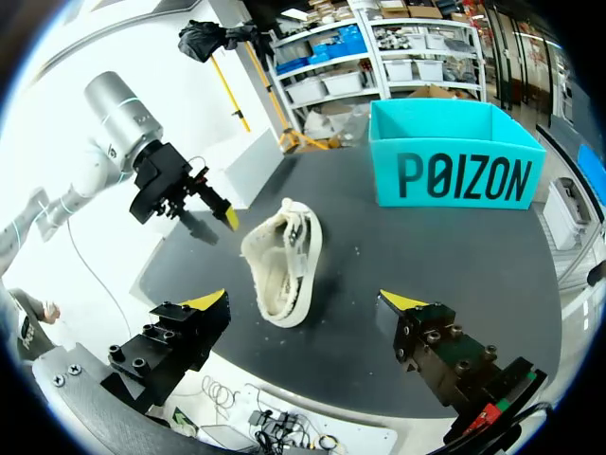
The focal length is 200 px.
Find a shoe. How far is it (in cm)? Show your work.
Pixel: (282, 261)
Endpoints: (240, 254), (317, 269)
Apparent size = sqrt((317 - 240)**2 + (269 - 254)**2) = 78 px
True size ~ 13.1 cm
Distance = focal length * true size / apparent size = 200 * 13.1 / 78 = 33.6 cm
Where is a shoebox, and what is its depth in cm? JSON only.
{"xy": [459, 174], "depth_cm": 27.8}
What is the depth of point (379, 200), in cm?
40.0
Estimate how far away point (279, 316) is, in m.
0.28
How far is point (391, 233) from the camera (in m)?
0.35
